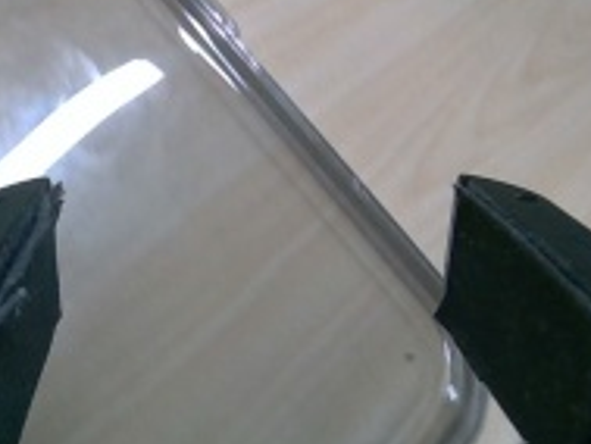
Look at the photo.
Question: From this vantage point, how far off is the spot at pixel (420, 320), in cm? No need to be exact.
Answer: Approximately 20 centimeters

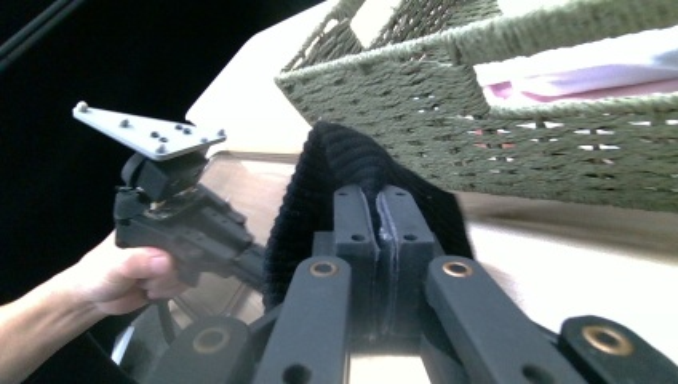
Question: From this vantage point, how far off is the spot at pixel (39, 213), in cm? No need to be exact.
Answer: Approximately 107 centimeters

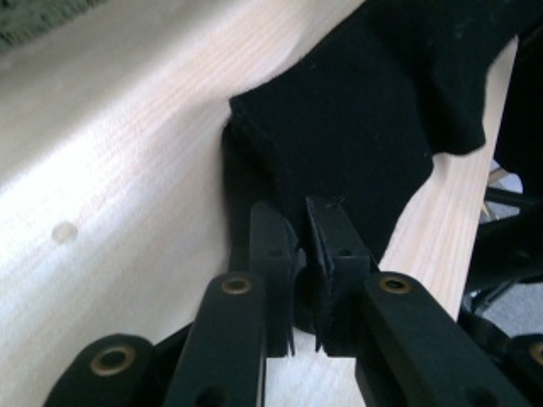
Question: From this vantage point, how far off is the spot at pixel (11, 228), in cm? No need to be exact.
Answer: Approximately 9 centimeters

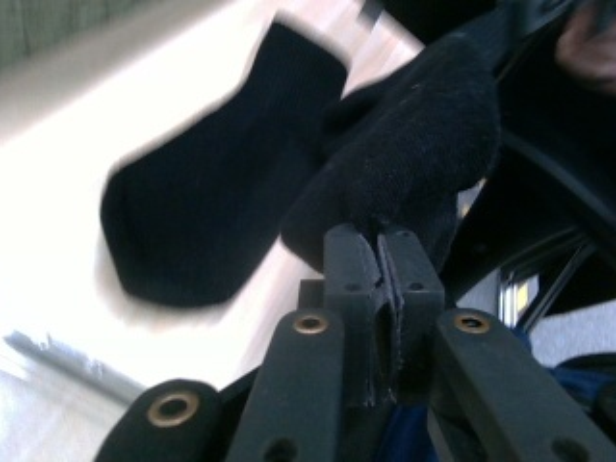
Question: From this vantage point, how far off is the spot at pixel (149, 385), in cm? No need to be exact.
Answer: Approximately 17 centimeters

